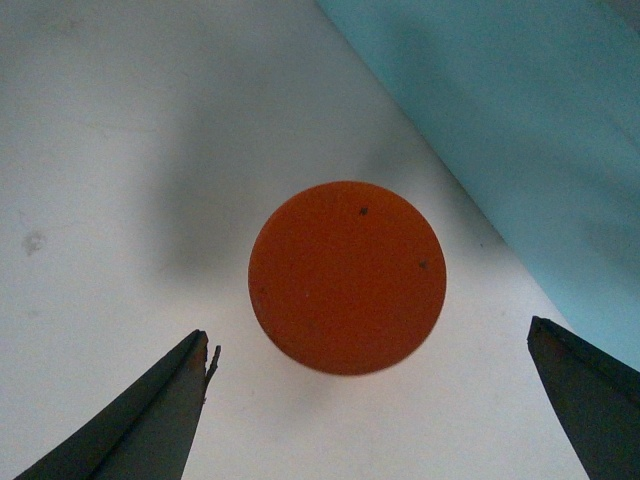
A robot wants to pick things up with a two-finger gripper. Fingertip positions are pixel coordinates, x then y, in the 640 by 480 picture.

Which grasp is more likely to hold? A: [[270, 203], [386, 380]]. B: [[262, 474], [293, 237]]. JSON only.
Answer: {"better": "A", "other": "finger_hits_object"}

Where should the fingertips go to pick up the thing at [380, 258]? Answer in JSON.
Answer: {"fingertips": [[262, 201], [419, 368]]}

